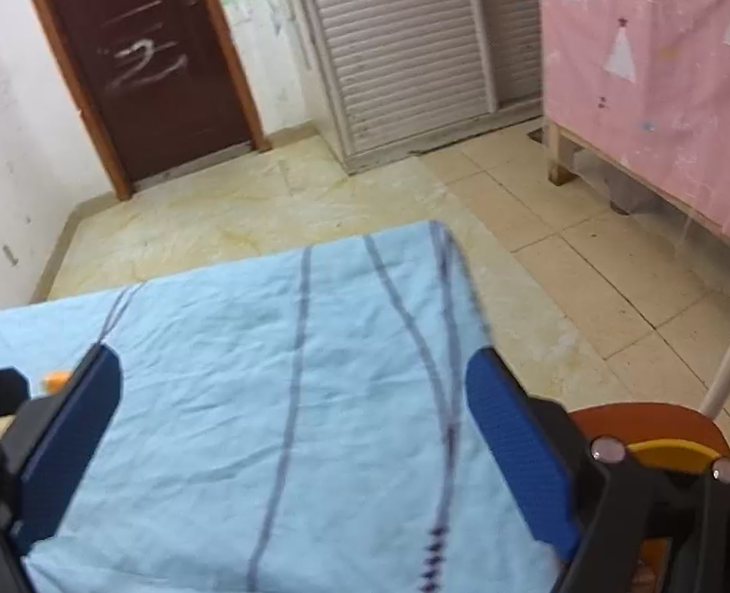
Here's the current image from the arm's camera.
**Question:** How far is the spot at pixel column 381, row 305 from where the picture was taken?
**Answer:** 301 millimetres from the camera.

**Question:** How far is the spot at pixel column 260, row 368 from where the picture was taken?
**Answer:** 282 millimetres from the camera.

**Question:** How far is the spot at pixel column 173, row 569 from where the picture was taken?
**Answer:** 189 millimetres from the camera.

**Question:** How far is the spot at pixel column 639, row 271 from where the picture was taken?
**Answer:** 1266 millimetres from the camera.

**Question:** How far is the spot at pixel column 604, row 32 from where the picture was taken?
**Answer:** 1088 millimetres from the camera.

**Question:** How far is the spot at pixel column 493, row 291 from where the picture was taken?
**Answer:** 1355 millimetres from the camera.

